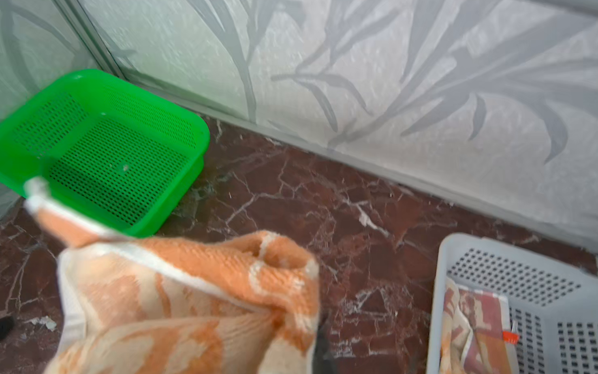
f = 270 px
Input: Give me the range from the camera to the spot at (186, 128). (Unit: metres) Reply in plain English.
Output: Approximately 0.563 m.
Input: Compute the depth of the spot at (24, 272) in camera coordinates. (Unit: metres) Reply in plain English.
Output: That's 0.499 m.
Input: Distance, the spot at (372, 243) to the spot at (24, 272)? (Unit: metres) Reply in plain English.
Output: roughly 0.638 m
Input: How far away from the viewer does the spot at (229, 234) sit? (Unit: metres) Reply in plain English.
Output: Depth: 0.534 m.
